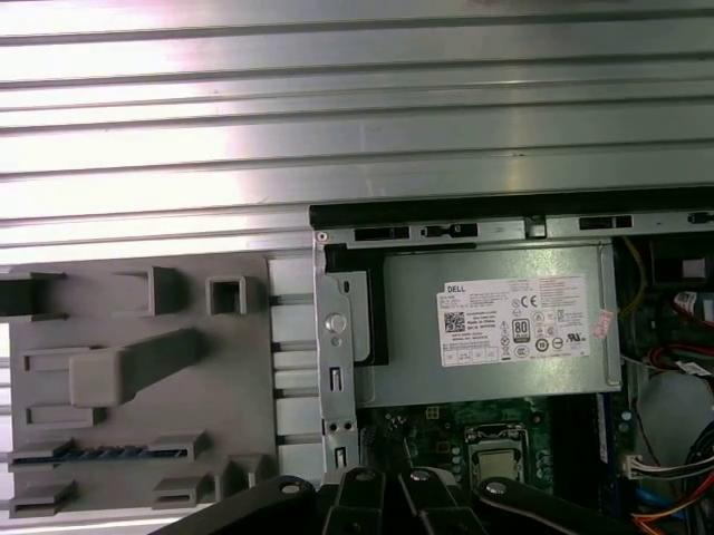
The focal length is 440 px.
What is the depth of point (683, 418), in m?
0.381
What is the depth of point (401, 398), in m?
0.223
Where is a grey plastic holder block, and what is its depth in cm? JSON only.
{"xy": [40, 501], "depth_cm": 34.1}
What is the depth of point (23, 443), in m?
0.363
